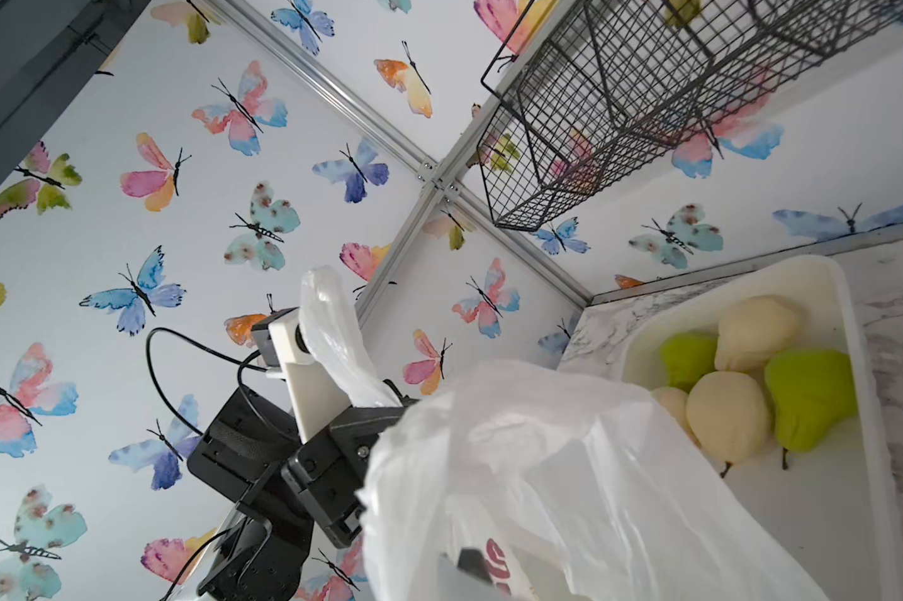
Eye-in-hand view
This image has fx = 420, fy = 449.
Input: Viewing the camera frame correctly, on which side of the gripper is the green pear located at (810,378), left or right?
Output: right
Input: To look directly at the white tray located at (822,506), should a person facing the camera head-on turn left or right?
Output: left
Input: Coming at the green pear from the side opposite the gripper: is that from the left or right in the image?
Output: right
